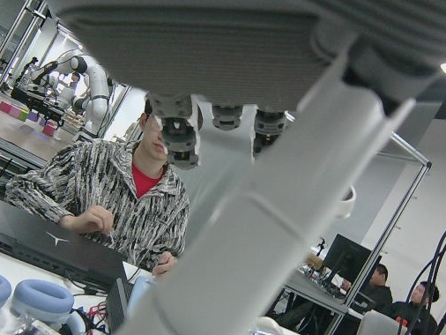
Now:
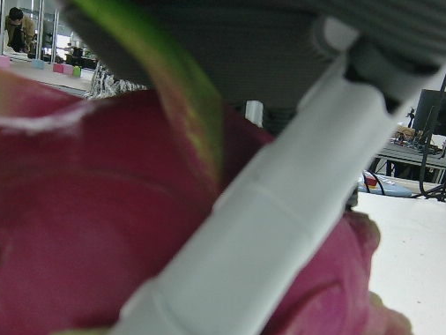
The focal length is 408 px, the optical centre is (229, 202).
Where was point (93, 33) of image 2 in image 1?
on the gripper
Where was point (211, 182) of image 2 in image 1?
out of view
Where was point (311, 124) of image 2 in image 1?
moved
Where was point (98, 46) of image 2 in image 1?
on the gripper
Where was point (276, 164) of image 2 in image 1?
moved
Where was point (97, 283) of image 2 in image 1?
out of view
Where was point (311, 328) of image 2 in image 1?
out of view
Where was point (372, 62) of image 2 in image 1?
on the gripper
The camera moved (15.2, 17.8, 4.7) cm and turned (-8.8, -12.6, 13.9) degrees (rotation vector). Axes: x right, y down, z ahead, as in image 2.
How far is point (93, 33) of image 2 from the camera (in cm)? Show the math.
Same point in image 1: it moves with the camera, so can't triangulate
Depth by eye ≈ 8.2 cm
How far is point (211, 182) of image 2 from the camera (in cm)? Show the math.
Same point in image 1: out of view, so can't triangulate
Depth by eye ≈ 7.9 cm
